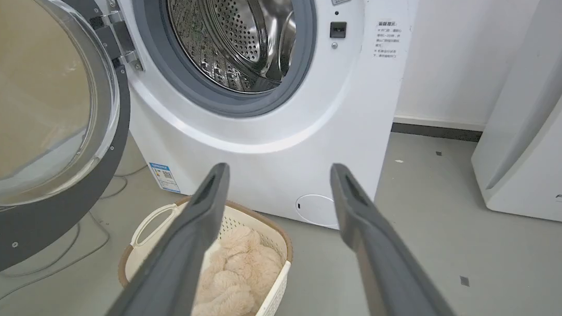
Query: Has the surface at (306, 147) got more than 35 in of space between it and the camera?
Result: no
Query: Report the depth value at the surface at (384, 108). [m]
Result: 0.405 m
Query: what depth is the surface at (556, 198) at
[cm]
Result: 58.4 cm
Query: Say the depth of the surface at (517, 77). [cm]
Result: 58.8 cm
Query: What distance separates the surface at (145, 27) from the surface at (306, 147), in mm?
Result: 382 mm
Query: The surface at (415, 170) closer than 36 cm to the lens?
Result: no
